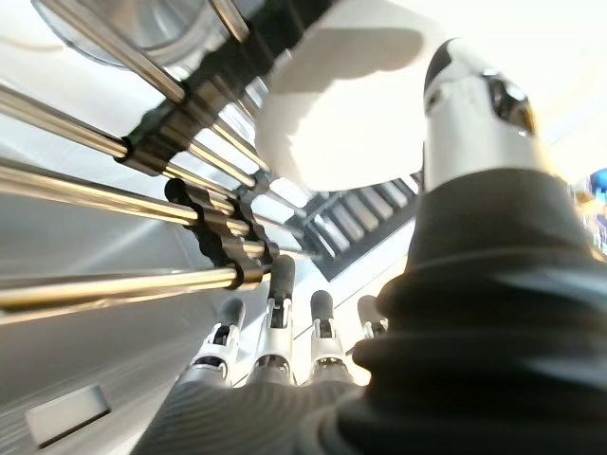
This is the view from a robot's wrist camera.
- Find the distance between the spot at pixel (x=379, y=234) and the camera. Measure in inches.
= 11.5
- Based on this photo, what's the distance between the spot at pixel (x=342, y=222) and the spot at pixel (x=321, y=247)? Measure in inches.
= 1.4
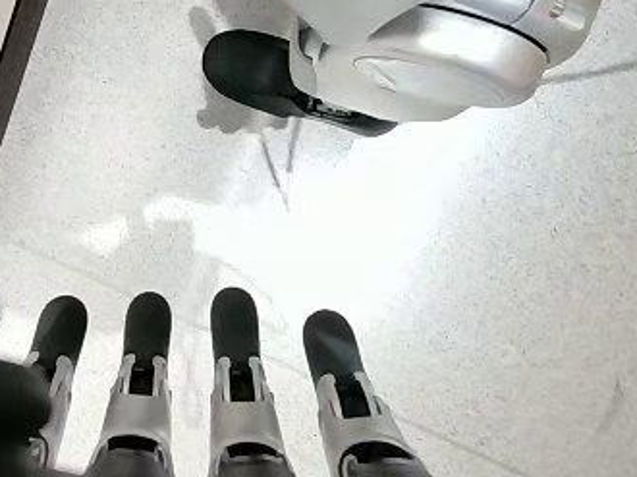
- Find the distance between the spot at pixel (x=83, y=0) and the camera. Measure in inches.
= 22.1
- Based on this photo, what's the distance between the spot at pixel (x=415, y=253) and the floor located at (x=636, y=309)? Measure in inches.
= 7.4
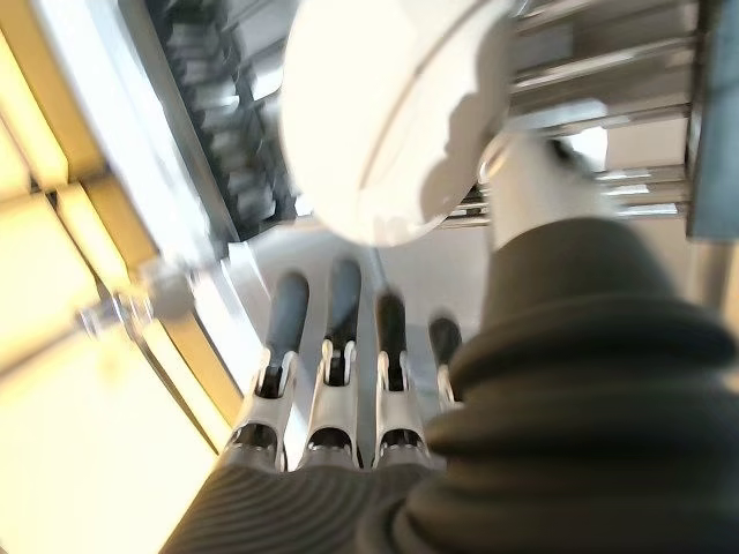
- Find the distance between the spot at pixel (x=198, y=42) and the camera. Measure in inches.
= 11.6
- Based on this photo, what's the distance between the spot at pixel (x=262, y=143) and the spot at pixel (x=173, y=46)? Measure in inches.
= 3.8
